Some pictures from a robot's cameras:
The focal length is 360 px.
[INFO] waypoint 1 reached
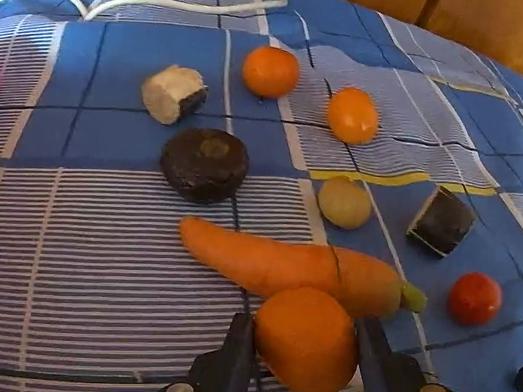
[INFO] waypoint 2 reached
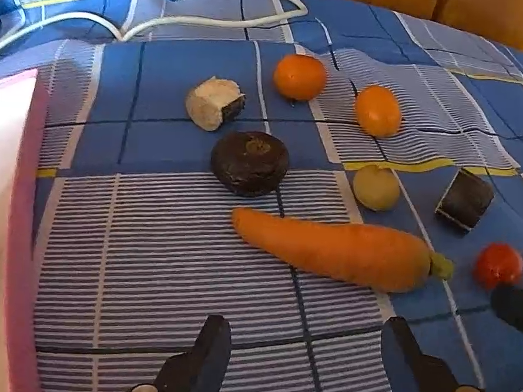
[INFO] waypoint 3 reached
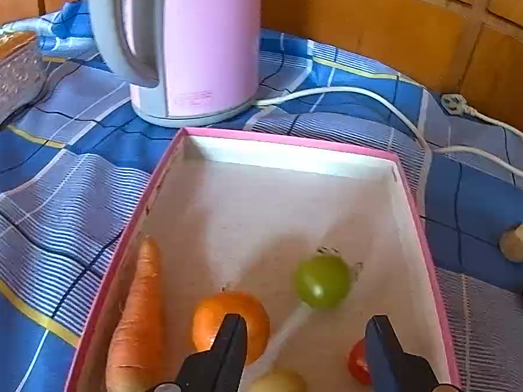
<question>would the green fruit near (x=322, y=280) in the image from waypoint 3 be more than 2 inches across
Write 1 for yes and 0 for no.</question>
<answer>0</answer>
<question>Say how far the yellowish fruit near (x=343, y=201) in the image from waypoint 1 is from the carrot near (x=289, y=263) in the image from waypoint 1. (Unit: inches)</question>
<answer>2</answer>
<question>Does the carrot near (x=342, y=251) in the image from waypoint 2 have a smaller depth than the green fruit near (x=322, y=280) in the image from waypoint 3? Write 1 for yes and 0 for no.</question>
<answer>1</answer>
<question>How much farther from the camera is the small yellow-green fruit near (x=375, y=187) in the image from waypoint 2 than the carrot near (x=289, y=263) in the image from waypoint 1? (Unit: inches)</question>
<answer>2</answer>
